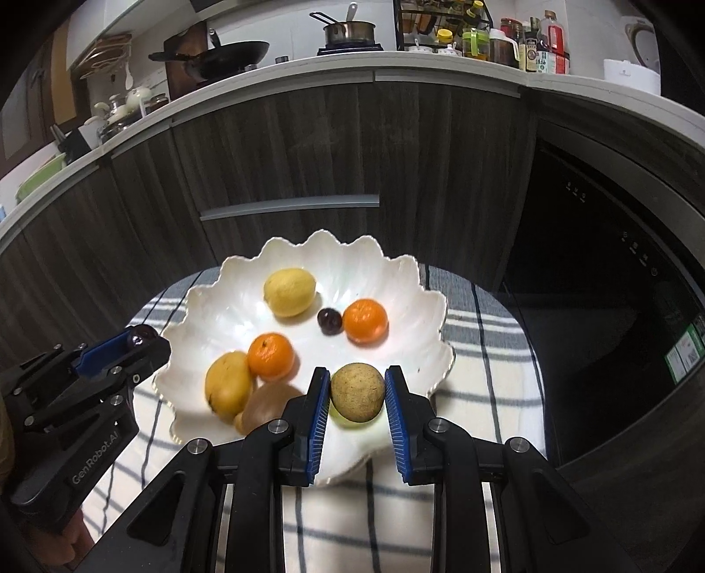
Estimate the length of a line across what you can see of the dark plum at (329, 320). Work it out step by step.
Real span ~ 3.1 cm
Edges: (329, 307), (330, 335)
Span in the image = sqrt((330 - 329)**2 + (335 - 307)**2) = 28 px
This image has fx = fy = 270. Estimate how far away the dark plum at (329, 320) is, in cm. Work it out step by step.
Depth = focal length * real span / span in the image = 270 * 3.1 / 28 = 29.9 cm
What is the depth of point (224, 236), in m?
0.819
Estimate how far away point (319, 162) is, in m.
0.635
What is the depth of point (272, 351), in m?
0.246
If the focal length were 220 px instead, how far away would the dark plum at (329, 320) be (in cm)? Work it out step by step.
Depth = focal length * real span / span in the image = 220 * 3.1 / 28 = 24.4 cm
